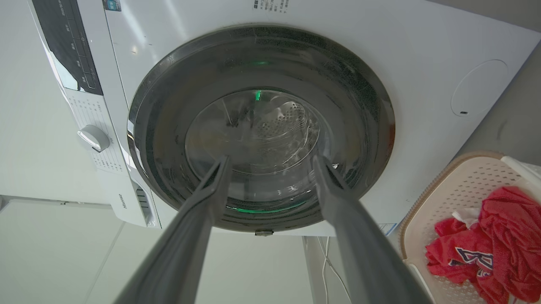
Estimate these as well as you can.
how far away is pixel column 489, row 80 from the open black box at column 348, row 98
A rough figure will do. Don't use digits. Not in view.
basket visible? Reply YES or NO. YES.
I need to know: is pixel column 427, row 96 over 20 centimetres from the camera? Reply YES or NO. YES.
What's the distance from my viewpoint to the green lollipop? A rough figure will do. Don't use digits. Not visible.
